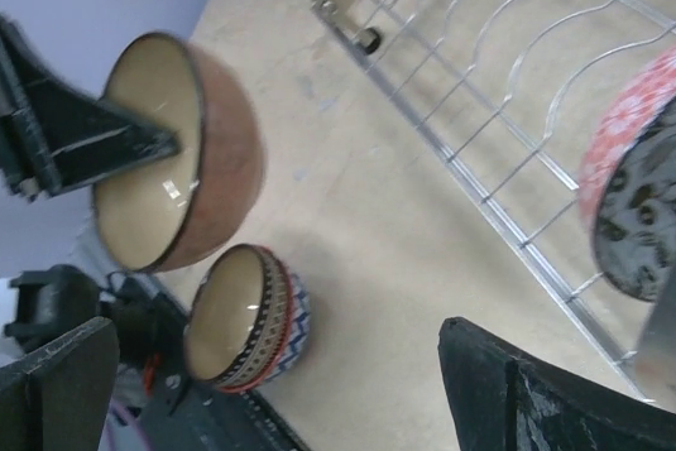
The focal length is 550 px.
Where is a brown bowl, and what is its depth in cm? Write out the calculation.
Location: (190, 201)
Edge pixels: (168, 269), (195, 47)
Size in pixels = sqrt((195 - 168)**2 + (269 - 47)**2) = 224 px
Physical size ~ 11.4 cm
Depth = focal length * physical size / size in pixels = 550 * 11.4 / 224 = 28.0 cm
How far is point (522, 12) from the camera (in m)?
0.38
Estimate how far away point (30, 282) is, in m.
0.51
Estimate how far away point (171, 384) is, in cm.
55.5
